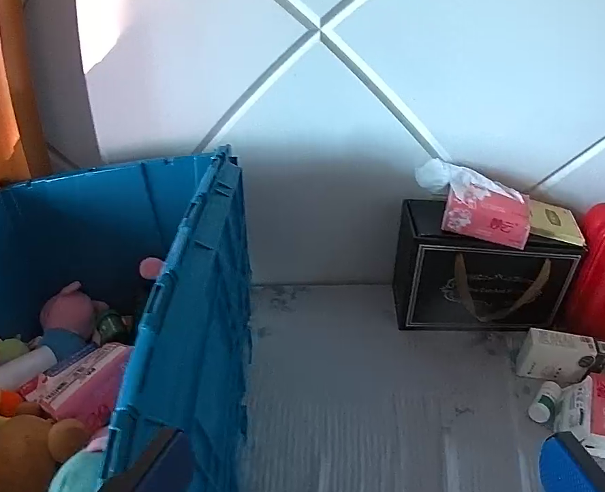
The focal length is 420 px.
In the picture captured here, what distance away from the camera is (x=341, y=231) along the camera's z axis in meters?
0.701

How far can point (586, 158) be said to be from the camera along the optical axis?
587 mm

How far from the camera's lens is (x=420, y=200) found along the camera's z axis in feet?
2.075

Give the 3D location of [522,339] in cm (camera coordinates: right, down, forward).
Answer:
(36.6, 14.9, 61.4)

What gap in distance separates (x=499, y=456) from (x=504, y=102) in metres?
0.513

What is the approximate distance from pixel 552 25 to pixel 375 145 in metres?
0.336

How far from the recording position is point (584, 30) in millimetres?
466

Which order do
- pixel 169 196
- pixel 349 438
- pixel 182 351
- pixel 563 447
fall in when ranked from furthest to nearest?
pixel 169 196 > pixel 349 438 > pixel 182 351 > pixel 563 447

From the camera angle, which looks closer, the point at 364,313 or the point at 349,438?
the point at 349,438

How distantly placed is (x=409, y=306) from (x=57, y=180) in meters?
0.562

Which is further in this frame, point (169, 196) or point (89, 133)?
point (89, 133)

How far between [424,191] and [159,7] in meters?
0.500

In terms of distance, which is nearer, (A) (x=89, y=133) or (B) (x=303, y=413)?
(B) (x=303, y=413)

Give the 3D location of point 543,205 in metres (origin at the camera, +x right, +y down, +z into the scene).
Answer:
(0.389, -0.079, 0.604)

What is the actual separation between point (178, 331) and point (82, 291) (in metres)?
0.432

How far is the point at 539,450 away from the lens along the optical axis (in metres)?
0.462

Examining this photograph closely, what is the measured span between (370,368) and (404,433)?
0.119m

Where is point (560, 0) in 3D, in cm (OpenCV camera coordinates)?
(34.9, -38.1, 44.8)

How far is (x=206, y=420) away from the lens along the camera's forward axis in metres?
0.282

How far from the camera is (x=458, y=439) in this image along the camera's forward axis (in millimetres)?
479

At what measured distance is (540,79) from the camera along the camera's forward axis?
52.6 centimetres

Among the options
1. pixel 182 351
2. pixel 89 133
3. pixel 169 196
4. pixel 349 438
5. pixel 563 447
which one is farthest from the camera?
pixel 89 133

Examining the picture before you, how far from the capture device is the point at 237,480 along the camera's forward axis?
1.142 ft
